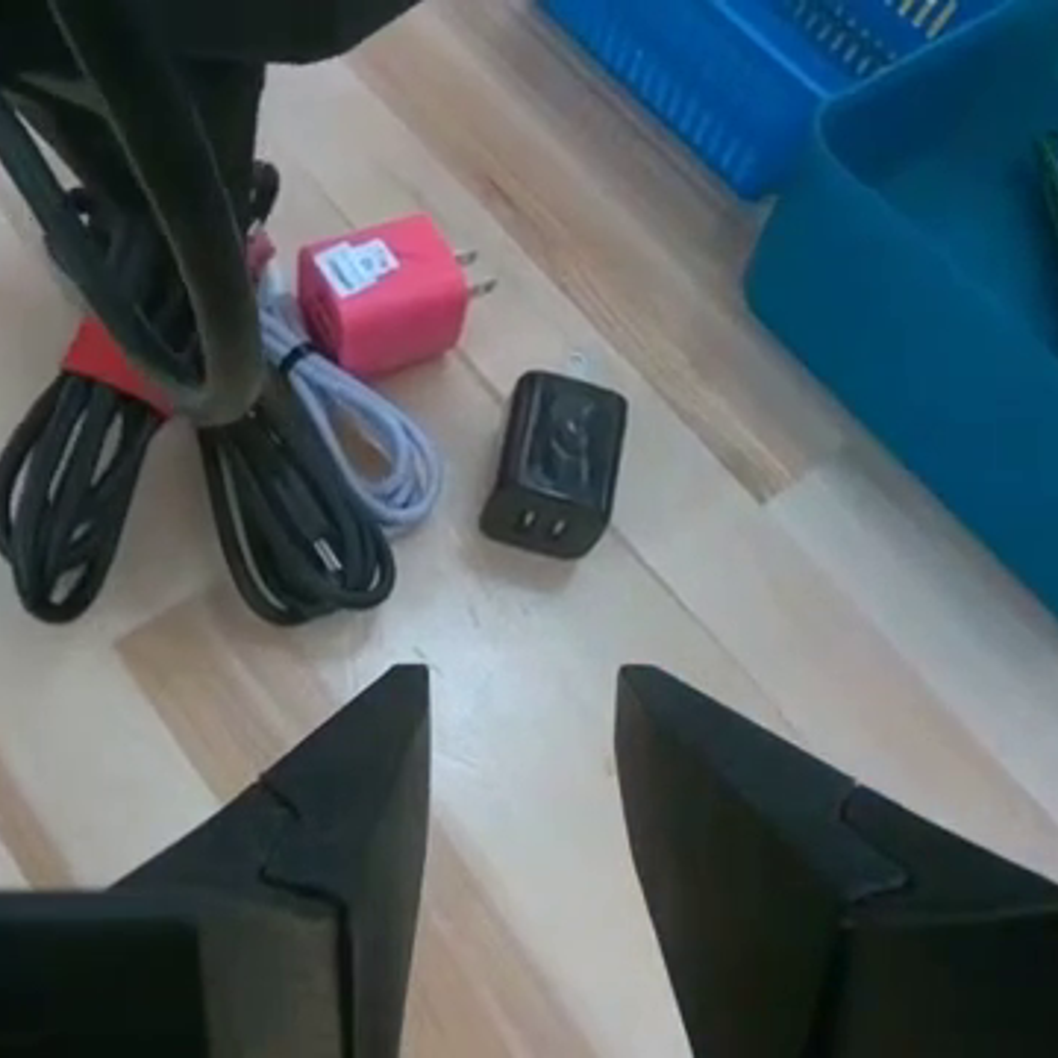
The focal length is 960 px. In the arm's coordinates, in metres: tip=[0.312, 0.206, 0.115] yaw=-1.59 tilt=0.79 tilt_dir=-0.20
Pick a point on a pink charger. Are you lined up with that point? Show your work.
Pink charger: pixel (383, 295)
Spot straight below the gripper: (380, 832)
Gap right in the picture ≈ -0.007 m
Gap up in the picture ≈ 0.137 m
Picture right, in the arm's axes = (cos(yaw), sin(yaw)) = (cos(-1.59), sin(-1.59)) = (-0.019, -1.000)
Picture up, in the arm's axes = (-sin(yaw), cos(yaw)) = (1.000, -0.019)
Move = gap right · picture right + gap up · picture up = -0.007 · (-0.019, -1.000) + 0.137 · (1.000, -0.019) = (0.137, 0.004) m
New position = tip + move = (0.312, 0.206) + (0.137, 0.004) = (0.449, 0.210) m
Distance to move = √(0.137² + 0.004²) = 0.137 m
Lined up (within 0.02 m)? 0.137 ≥ 0.02, so no
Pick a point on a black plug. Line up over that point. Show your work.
Black plug: pixel (553, 459)
Spot straight below the gripper: (380, 832)
Gap right in the picture ≈ 0.038 m
Gap up in the picture ≈ 0.090 m
Picture right, in the arm's axes = (cos(yaw), sin(yaw)) = (cos(-1.59), sin(-1.59)) = (-0.019, -1.000)
Picture up, in the arm's axes = (-sin(yaw), cos(yaw)) = (1.000, -0.019)
Move = gap right · picture right + gap up · picture up = 0.038 · (-0.019, -1.000) + 0.090 · (1.000, -0.019) = (0.089, -0.040) m
New position = tip + move = (0.312, 0.206) + (0.089, -0.040) = (0.401, 0.166) m
Distance to move = √(0.089² + (-0.040)²) = 0.098 m
Lined up already (within 0.02 m)? 0.098 ≥ 0.02, so no
